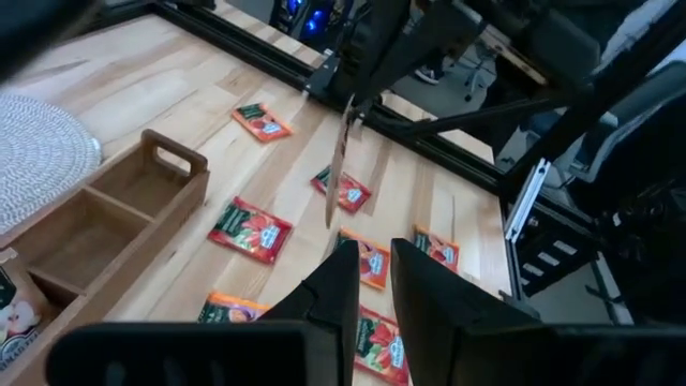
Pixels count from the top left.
[INFO] the point at (x=140, y=315) distance to camera: 28.9 centimetres
[INFO] the point at (x=268, y=218) distance to camera: 40.9 centimetres
[INFO] the point at (x=571, y=225) distance to camera: 65.2 centimetres
[INFO] the point at (x=368, y=138) distance to camera: 61.5 centimetres
